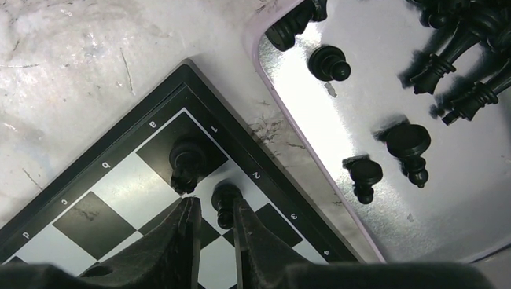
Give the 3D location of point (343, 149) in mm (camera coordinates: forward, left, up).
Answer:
(184, -46, -3)

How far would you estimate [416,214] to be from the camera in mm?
202

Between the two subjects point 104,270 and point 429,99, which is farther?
point 429,99

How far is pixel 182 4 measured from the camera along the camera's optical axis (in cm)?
15.1

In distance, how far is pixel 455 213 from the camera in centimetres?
20.3

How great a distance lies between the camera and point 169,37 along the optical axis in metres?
0.16

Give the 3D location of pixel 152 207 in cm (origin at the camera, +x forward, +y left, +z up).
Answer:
(16.9, 5.3, -3.2)

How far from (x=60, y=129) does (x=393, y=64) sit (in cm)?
16.8

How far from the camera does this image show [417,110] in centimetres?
18.0

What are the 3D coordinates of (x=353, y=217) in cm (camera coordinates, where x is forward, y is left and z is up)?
(20.2, -5.7, -4.3)

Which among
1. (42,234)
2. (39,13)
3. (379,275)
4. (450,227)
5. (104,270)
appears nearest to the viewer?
(379,275)

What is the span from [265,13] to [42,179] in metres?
0.14

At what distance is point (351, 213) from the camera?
200mm

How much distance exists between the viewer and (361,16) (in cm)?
16.0

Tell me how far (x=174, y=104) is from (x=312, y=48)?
0.07 meters

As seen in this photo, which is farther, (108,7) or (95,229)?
(95,229)

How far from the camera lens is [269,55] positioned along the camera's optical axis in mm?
162

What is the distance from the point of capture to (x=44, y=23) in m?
0.15

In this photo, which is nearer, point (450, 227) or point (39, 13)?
point (39, 13)

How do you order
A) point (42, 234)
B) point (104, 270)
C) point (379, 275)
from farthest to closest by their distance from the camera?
point (42, 234), point (104, 270), point (379, 275)

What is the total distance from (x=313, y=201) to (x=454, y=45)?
0.10 m

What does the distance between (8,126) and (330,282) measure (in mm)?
187

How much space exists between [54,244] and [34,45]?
0.10m
